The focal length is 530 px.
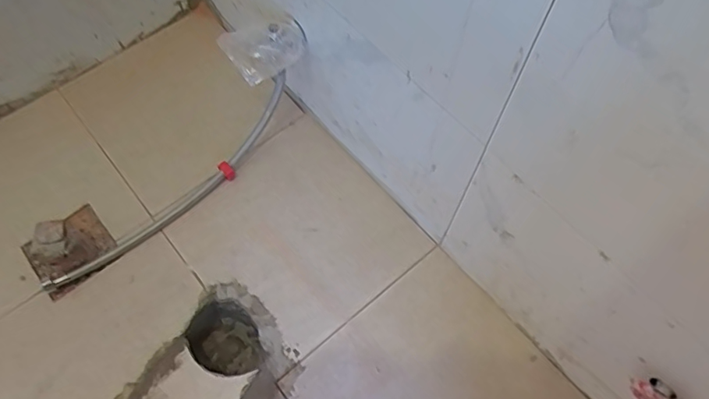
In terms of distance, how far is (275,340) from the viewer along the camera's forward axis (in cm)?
68.6

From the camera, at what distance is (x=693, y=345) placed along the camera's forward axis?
1.427ft

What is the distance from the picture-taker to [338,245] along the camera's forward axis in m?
0.736

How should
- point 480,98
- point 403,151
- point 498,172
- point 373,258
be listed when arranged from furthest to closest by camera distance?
point 373,258 → point 403,151 → point 498,172 → point 480,98

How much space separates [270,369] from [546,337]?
1.133 ft

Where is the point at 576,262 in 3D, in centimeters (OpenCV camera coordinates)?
(20.7, 5.9, 49.1)

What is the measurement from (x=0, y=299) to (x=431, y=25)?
2.239 ft

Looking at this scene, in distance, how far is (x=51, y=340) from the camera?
717 mm

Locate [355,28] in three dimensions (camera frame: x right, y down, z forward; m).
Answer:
(0.001, -0.178, 0.546)

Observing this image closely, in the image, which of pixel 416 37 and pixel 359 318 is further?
pixel 359 318

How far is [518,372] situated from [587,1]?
1.604 ft

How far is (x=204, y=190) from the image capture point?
0.761 metres

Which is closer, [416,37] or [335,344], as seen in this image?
[416,37]

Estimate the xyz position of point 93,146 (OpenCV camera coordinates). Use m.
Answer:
(-0.402, -0.081, 0.813)

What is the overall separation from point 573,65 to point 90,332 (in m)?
0.678

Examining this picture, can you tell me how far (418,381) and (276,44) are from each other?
45.9 cm

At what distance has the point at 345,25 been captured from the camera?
56.0 cm

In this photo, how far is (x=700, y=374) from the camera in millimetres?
453

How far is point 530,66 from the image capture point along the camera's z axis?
0.388 meters

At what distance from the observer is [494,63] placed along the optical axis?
0.411m

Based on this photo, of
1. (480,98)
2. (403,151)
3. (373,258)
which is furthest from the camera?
(373,258)

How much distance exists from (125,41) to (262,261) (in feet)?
1.457
